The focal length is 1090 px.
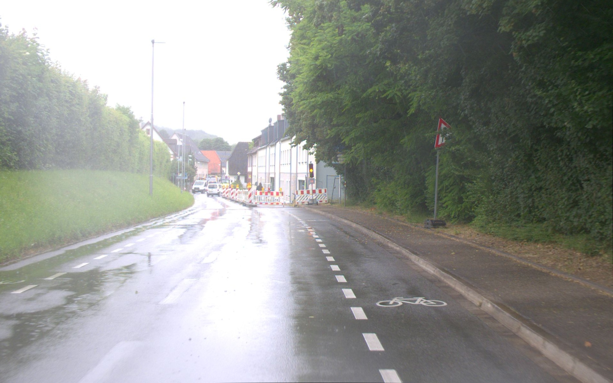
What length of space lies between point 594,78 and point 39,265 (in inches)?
462

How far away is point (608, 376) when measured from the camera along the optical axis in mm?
7740

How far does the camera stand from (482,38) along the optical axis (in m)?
19.7

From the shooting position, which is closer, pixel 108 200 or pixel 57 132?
pixel 108 200

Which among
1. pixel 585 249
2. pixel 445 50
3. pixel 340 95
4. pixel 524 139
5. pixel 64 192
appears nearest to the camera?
pixel 585 249

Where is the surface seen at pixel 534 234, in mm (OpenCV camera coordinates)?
(4284, 863, 20396)

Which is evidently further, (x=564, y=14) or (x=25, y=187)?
(x=25, y=187)

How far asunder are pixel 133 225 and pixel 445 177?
32.0 feet

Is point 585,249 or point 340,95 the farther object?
point 340,95

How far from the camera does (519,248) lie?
19.8m

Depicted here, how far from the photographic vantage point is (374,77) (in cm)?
3129

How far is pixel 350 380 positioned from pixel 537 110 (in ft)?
37.7

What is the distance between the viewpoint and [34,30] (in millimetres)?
36272

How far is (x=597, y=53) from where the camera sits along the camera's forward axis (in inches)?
529

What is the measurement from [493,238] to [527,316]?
12.0 meters

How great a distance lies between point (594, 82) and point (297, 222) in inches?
2333

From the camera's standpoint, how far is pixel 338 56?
28.1 metres

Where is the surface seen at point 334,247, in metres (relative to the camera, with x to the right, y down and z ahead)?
(0.62, 1.22, 22.36)

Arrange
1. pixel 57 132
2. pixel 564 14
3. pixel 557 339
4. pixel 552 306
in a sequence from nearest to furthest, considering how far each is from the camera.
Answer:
pixel 557 339, pixel 552 306, pixel 564 14, pixel 57 132

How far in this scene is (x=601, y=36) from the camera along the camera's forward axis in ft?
46.6

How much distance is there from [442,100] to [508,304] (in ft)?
46.6

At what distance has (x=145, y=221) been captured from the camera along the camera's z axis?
36.5m

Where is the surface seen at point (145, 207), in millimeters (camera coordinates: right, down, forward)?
(-5563, 695, 38216)
